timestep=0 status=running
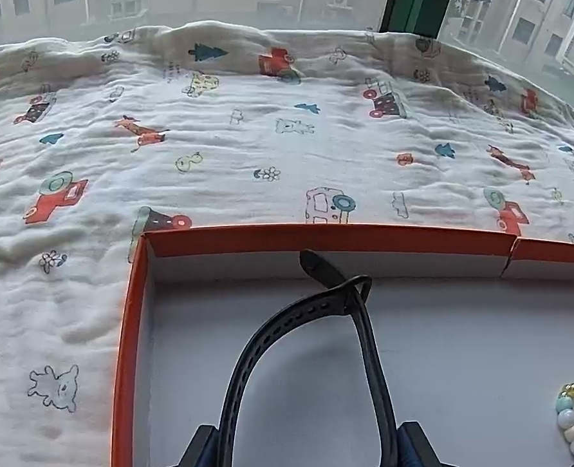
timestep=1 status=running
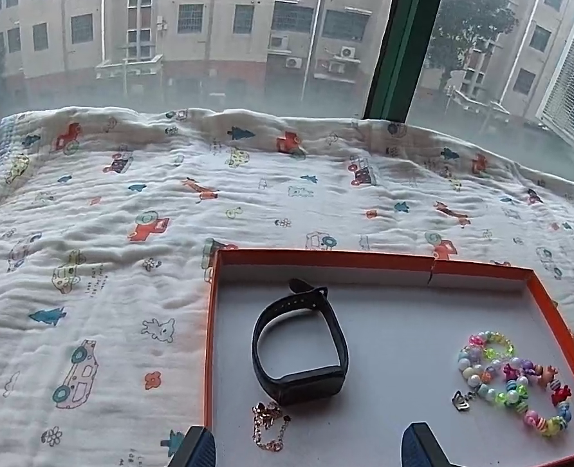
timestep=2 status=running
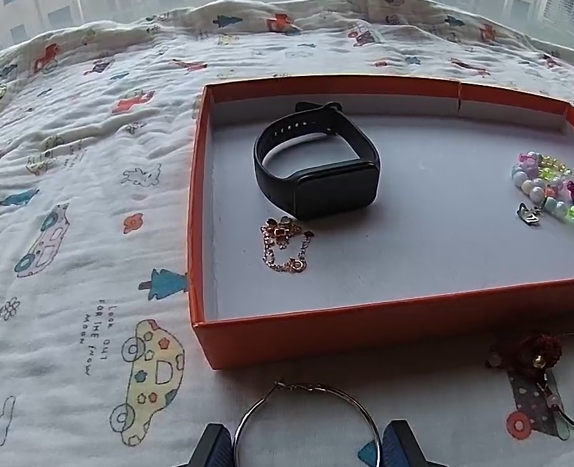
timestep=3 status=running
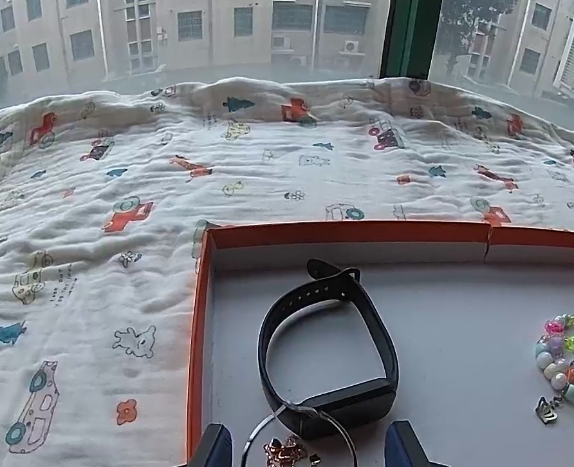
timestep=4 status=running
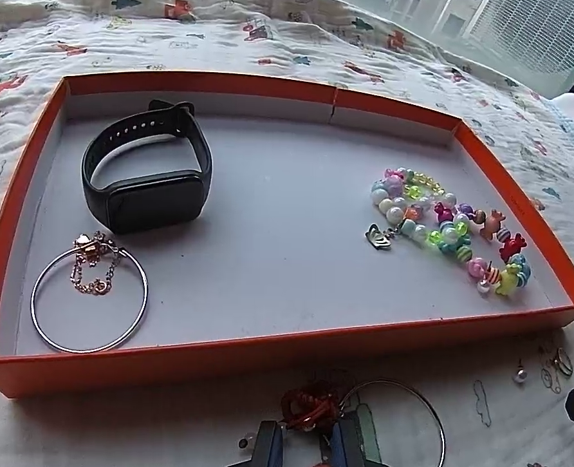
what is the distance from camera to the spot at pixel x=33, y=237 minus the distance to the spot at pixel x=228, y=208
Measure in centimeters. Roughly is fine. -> -4 cm.
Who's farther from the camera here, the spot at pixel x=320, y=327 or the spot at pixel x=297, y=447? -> The spot at pixel x=320, y=327.
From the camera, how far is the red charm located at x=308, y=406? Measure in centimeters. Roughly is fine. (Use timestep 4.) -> 13 cm.
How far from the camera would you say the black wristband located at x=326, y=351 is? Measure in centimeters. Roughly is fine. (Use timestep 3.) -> 19 cm.
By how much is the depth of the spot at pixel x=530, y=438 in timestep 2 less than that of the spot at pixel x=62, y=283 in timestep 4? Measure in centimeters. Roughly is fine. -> 3 cm.
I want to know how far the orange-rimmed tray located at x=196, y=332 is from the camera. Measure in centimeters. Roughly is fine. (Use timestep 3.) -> 17 cm.
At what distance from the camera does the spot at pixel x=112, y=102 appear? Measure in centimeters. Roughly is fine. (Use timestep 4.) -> 23 cm.
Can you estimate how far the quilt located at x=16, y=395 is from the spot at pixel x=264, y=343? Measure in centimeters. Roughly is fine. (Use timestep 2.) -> 11 cm.
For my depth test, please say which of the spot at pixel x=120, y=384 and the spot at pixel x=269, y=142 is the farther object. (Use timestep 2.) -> The spot at pixel x=269, y=142.
